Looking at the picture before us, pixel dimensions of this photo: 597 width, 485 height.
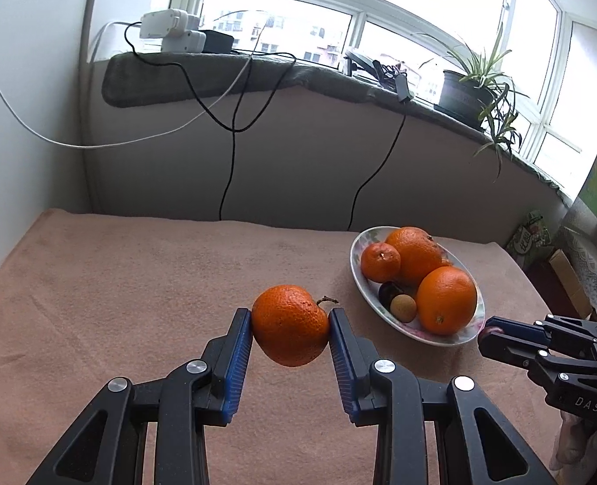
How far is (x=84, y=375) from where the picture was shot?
5.30 inches

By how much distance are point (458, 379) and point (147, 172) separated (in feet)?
1.530

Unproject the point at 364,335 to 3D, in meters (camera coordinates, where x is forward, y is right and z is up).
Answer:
(0.234, 0.062, -0.087)

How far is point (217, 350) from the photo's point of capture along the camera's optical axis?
8.7 cm

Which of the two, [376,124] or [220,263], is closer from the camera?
[220,263]

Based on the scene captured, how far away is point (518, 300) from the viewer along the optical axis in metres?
0.335

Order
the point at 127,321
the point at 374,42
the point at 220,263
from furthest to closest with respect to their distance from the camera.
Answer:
the point at 374,42 > the point at 220,263 > the point at 127,321

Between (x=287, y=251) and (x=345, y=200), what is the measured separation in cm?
23.4

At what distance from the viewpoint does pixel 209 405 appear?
0.064 m

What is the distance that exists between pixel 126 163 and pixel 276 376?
400 mm

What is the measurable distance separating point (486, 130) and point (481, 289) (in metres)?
0.427

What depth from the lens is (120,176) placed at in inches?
14.85

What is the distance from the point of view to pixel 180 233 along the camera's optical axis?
0.282m

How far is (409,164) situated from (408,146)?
39mm

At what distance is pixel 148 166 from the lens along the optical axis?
37.9cm

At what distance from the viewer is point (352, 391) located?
0.234ft

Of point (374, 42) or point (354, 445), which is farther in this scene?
point (374, 42)

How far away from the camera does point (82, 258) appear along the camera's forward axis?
21.4 centimetres

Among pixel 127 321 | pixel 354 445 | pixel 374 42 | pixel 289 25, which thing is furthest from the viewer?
pixel 374 42

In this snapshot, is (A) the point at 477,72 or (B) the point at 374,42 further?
(B) the point at 374,42

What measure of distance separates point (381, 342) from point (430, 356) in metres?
0.057

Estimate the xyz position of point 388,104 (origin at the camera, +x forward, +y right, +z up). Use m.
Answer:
(0.392, 0.151, 0.231)

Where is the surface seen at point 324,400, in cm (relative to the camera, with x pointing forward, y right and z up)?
(17.8, 2.1, -11.9)
